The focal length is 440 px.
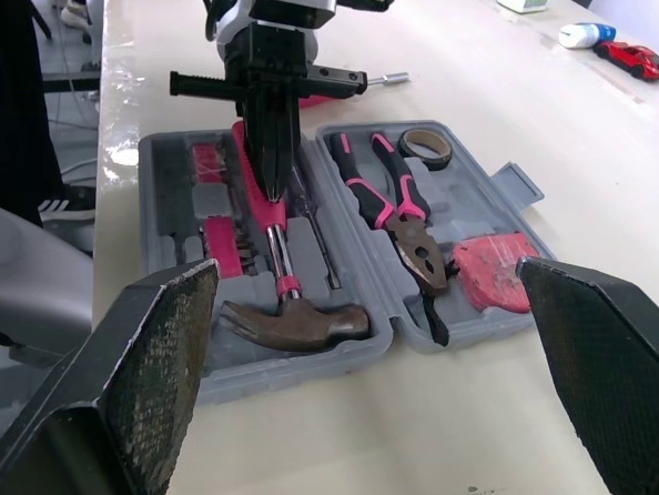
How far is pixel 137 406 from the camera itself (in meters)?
0.062

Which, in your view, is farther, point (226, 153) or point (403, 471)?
point (226, 153)

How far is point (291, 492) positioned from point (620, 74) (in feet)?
2.058

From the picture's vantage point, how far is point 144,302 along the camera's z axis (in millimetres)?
69

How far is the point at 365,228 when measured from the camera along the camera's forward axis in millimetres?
275

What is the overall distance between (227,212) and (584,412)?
227 mm

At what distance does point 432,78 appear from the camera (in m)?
0.462

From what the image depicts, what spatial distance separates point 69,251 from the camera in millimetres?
398

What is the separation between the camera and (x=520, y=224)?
0.293 m

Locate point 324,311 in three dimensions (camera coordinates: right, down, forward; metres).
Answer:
(-0.003, 0.035, 0.237)

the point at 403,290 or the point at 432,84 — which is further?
the point at 432,84

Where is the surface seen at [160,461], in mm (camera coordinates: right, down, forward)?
(-27, 34, 68)

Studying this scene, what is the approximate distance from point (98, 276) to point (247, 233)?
8.8cm

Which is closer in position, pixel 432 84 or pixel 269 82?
pixel 269 82

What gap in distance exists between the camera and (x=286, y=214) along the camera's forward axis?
0.933 feet

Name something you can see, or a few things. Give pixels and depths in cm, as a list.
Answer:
- tape roll (425, 145): 35.3 cm

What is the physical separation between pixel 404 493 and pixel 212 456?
8.6cm

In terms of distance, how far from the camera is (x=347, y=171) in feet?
1.019
